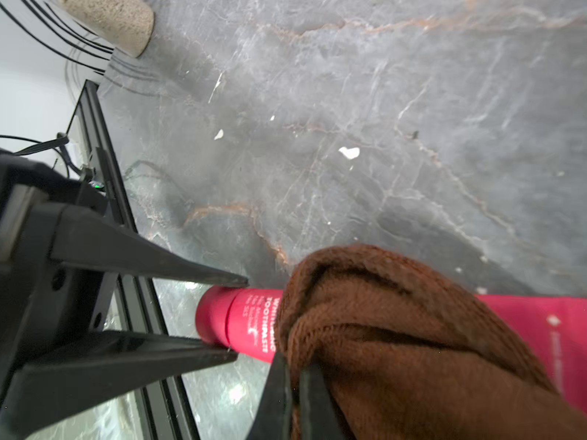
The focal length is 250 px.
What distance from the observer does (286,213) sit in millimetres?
147

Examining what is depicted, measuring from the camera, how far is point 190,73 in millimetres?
241

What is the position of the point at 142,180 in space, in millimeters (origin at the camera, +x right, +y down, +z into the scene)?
(-165, -41, 269)

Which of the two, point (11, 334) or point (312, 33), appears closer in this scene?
point (11, 334)

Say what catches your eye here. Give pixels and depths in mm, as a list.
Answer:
- tube (249,323): 108 mm
- cloth (386,323): 79 mm

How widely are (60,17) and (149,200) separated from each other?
0.398 metres

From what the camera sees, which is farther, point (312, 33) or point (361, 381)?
point (312, 33)

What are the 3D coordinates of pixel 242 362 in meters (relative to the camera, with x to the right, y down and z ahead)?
(-0.031, 0.081, 0.151)

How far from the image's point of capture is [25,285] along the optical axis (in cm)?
8.5

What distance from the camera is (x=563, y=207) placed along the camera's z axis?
0.081 meters

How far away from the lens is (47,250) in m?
0.089

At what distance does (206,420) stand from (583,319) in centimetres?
19.2

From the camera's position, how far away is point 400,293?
81mm

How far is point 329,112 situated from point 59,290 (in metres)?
0.145

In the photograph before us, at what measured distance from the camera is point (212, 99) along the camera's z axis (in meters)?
0.212

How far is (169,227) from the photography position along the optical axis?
8.74 inches

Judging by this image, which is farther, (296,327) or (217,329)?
(217,329)

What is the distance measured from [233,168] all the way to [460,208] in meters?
0.143
